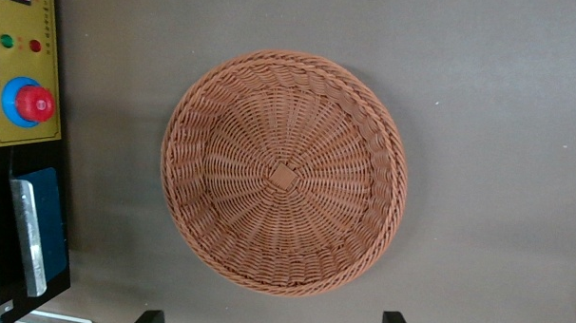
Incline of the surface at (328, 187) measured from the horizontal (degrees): 6 deg
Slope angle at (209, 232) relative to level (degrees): 60 deg
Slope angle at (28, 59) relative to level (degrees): 86 deg
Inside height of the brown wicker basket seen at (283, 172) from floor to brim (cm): 4.5 centimetres
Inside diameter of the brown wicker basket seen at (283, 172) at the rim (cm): 27.4 centimetres
